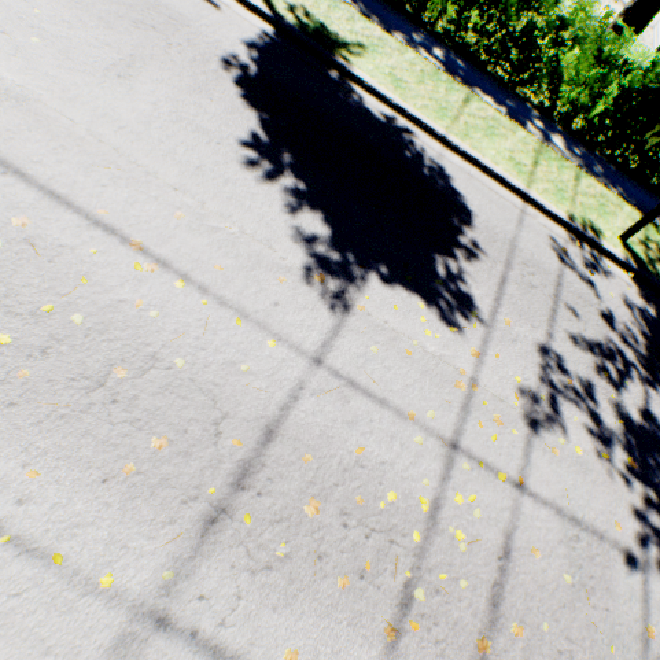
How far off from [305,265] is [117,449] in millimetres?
2921

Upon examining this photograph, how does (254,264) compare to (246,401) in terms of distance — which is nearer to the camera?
(246,401)

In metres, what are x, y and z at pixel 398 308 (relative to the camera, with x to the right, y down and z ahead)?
(0.87, -0.25, 5.58)

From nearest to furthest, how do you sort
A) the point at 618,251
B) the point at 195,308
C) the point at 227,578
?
the point at 227,578
the point at 195,308
the point at 618,251

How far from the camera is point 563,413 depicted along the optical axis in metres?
5.66

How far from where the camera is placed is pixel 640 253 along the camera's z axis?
27.8 feet

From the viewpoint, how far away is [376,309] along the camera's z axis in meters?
5.44

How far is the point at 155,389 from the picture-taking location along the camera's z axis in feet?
13.0

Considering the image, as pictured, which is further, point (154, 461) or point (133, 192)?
point (133, 192)

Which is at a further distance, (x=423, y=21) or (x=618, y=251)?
(x=423, y=21)

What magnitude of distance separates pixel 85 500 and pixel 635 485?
20.5 feet

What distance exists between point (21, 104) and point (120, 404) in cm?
375

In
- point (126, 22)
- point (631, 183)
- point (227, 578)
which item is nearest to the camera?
point (227, 578)

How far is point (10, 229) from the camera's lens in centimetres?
429

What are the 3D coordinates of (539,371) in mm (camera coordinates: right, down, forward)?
(2856, 584, 5921)

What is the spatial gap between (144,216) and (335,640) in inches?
179

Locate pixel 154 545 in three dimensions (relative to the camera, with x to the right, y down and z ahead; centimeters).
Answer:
(-137, 169, 329)

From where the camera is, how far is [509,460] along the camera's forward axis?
195 inches

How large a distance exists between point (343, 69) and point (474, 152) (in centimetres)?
268

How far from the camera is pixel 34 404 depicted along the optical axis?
3547 millimetres

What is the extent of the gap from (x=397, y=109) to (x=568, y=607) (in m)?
7.77

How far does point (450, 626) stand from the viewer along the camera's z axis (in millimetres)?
3722

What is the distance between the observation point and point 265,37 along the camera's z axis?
305 inches
